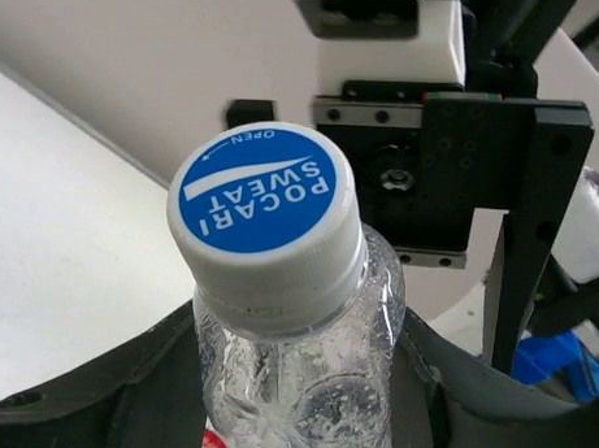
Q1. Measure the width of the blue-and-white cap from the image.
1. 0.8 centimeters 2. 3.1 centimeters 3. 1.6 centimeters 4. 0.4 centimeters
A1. 2

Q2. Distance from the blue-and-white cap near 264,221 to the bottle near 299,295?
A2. 1.5 centimeters

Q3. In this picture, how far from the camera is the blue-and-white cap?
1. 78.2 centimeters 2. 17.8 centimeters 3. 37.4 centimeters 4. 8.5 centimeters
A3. 4

